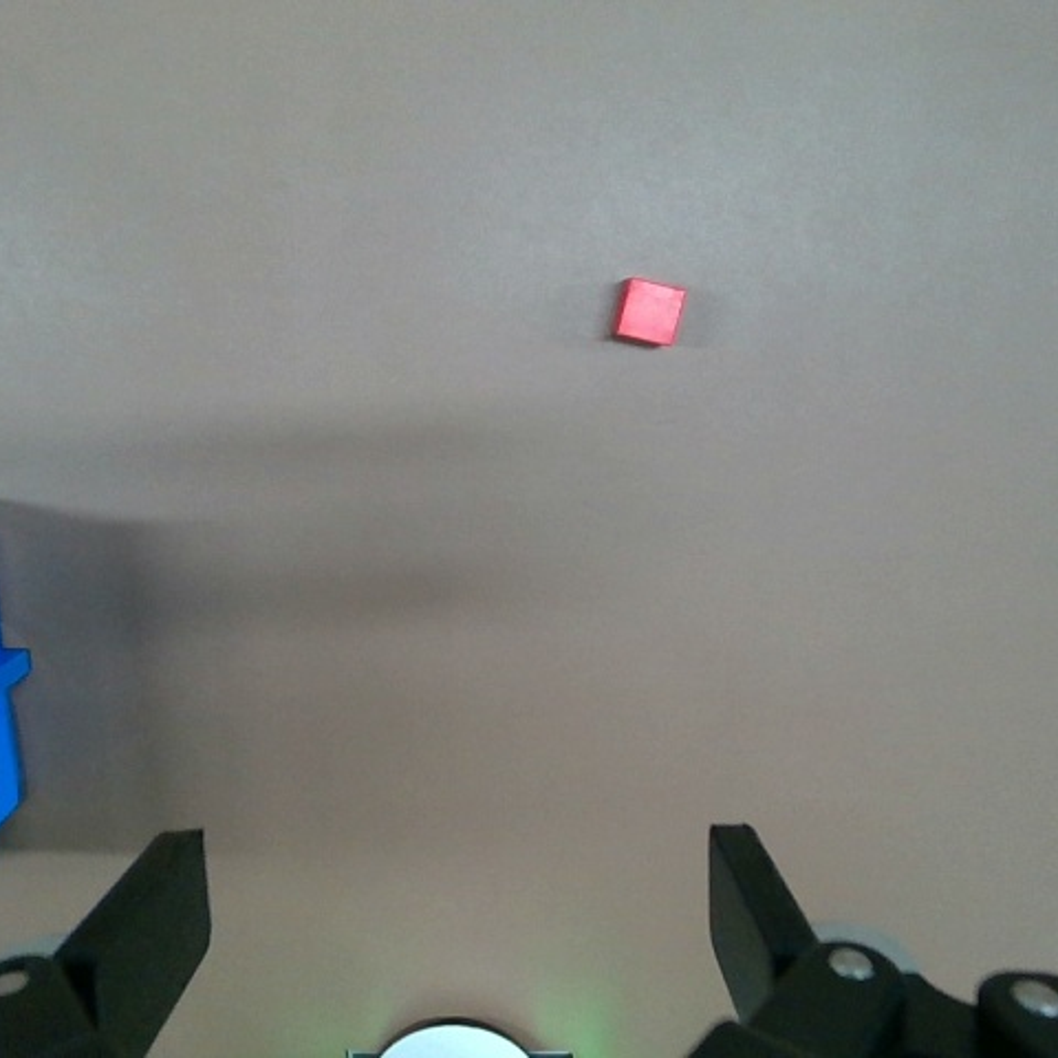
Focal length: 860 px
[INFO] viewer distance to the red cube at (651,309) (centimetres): 51.8
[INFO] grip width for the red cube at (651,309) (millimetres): 35
